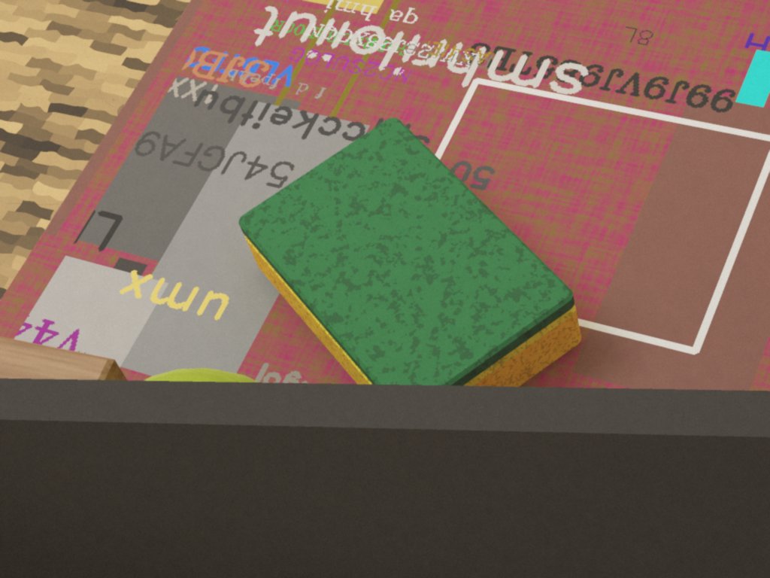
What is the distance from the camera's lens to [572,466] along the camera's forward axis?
23.2cm

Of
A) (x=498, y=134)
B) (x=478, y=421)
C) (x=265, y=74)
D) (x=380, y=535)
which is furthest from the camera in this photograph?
(x=265, y=74)

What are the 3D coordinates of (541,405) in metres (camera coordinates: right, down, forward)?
(0.021, 0.016, 0.227)

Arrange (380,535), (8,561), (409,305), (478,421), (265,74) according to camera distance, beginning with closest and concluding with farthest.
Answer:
(478,421)
(380,535)
(8,561)
(409,305)
(265,74)

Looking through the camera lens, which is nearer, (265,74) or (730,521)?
(730,521)

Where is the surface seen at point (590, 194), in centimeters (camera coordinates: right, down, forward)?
(6.4, -2.9, 52.4)

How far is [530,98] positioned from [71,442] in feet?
1.08

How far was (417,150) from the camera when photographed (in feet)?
1.69

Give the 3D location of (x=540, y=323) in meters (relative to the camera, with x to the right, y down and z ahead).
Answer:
(0.043, 0.010, 0.472)

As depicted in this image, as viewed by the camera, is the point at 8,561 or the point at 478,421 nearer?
the point at 478,421

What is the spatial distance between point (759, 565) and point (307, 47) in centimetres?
36.8

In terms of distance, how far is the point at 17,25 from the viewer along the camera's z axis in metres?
1.98

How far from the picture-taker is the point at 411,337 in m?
0.48

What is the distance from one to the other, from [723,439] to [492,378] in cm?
25.6

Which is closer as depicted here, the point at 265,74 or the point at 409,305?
the point at 409,305

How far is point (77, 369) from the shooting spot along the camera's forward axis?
1.550 feet

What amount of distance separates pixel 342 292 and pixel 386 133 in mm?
60

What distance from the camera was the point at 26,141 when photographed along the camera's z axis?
187.3cm

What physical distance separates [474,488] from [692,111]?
0.32 m

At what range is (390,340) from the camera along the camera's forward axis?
1.563 ft

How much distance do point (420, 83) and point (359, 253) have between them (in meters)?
0.09

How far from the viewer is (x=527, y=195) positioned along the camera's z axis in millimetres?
529

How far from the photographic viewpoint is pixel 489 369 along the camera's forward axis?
1.552 feet
